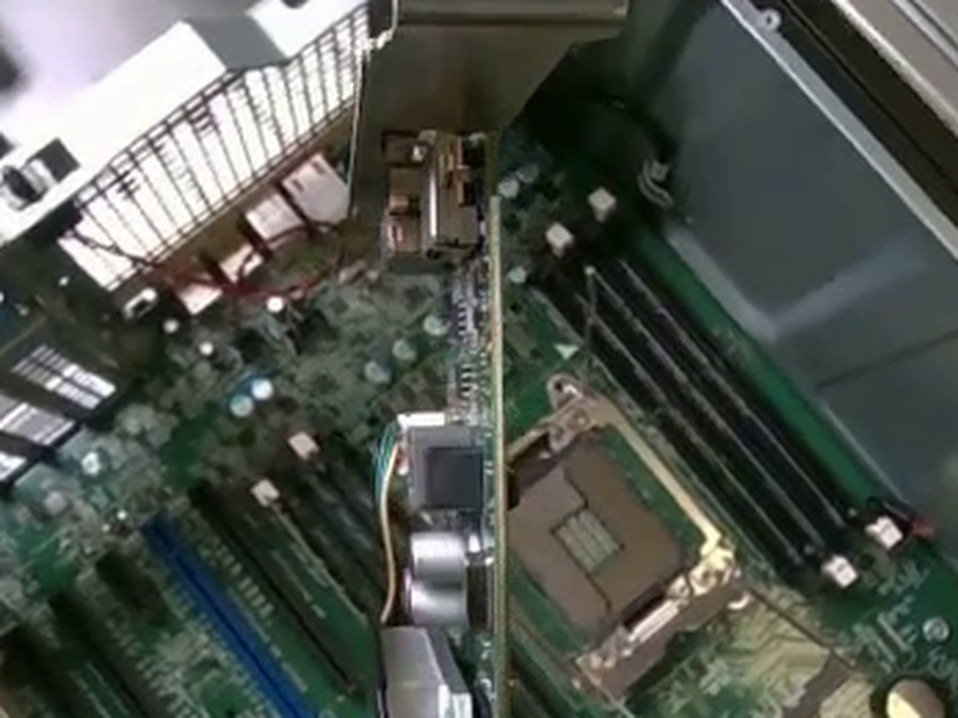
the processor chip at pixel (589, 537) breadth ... 4.6 cm
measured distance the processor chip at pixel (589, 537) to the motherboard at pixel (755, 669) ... 7.2 cm
